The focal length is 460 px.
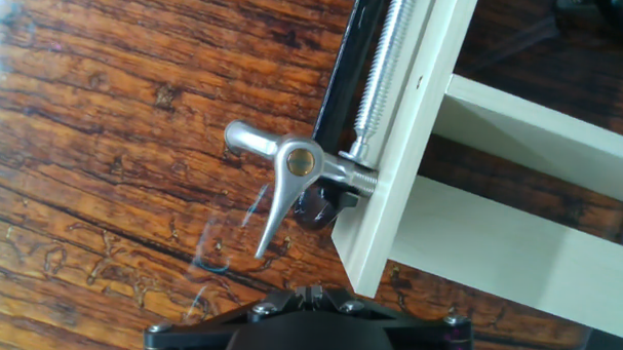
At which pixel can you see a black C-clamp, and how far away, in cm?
(339, 74), 38.3 cm

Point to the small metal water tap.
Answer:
(298,163)

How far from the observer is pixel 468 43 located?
420 mm

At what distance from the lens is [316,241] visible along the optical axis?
43.3cm

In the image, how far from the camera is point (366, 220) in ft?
0.949

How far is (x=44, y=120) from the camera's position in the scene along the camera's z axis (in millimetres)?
425

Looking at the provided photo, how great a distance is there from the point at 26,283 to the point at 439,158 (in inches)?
15.66

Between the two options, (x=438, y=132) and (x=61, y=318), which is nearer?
(x=438, y=132)

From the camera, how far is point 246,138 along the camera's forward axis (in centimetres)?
29.5

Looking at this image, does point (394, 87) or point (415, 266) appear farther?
point (415, 266)

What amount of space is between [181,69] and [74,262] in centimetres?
20.2

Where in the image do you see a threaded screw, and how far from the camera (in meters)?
[385,57], 0.296 meters

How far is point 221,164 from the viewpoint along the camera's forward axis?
0.428 metres

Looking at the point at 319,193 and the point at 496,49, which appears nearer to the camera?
the point at 319,193

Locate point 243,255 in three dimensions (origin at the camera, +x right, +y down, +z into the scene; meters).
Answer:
(-0.063, 0.074, 0.433)

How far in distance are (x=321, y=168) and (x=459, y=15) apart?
112 mm

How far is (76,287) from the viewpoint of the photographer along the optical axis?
435mm

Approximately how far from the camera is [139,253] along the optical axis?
0.433 meters

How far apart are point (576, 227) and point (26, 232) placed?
0.506 metres

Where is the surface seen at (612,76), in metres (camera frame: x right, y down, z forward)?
(0.276, -0.090, 0.422)
